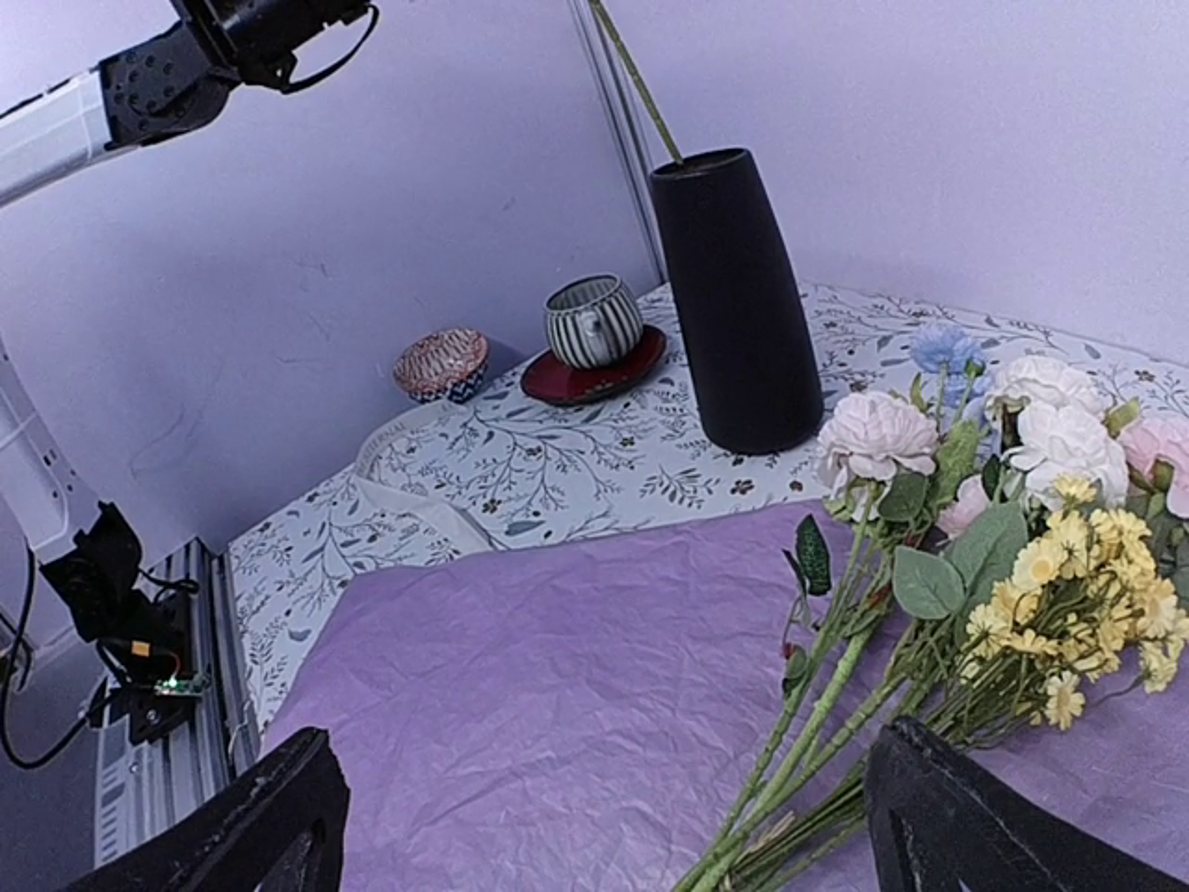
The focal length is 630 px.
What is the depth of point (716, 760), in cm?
27.2
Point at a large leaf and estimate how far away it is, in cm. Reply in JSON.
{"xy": [926, 586], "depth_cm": 25.4}
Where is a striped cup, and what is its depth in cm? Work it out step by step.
Location: (591, 316)
Opposite edges: (549, 337), (639, 307)
Span in the image = sqrt((639 - 549)^2 + (337 - 307)^2) = 95 px
True span ≈ 9.5 cm
Depth = focal length * true span / span in the image = 630 * 9.5 / 95 = 63.0 cm
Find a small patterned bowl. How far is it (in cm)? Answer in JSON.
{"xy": [443, 367], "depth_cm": 71.6}
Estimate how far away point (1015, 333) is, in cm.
48.5
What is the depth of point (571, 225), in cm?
80.9
